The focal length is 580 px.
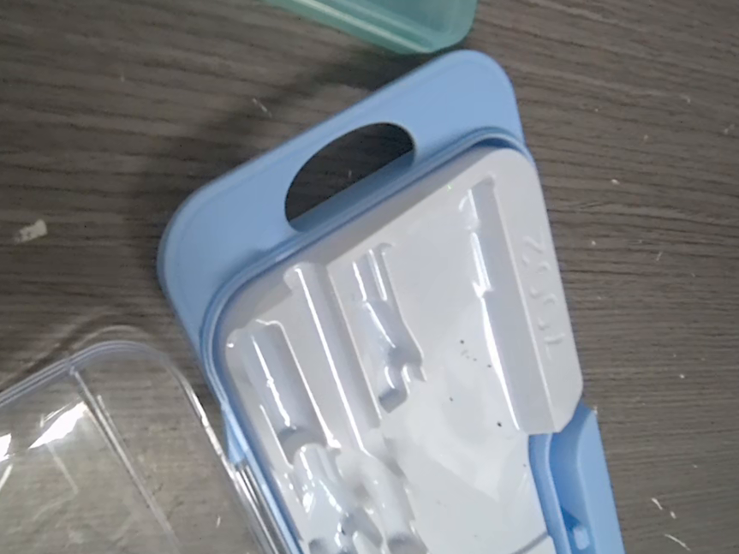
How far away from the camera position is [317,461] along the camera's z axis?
0.143 metres

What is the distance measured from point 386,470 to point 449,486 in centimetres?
2.4

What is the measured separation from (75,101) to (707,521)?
0.302 meters

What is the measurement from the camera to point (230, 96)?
5.38 inches

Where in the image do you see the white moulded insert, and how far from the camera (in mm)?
[429, 397], 163 mm

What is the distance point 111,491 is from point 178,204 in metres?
0.071

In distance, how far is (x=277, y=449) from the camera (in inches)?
5.36

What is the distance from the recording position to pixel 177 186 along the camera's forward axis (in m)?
0.132

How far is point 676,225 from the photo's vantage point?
242 millimetres

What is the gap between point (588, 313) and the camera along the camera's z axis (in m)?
0.225

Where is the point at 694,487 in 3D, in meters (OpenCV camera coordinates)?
(0.126, 0.082, 0.283)

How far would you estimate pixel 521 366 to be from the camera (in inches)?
7.14

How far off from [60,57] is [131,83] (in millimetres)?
16

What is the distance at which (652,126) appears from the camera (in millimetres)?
224

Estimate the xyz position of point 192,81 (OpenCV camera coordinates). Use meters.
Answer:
(-0.042, -0.043, 0.130)

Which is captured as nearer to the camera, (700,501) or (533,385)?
(533,385)

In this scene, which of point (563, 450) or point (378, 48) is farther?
point (563, 450)

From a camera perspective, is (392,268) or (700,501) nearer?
(392,268)
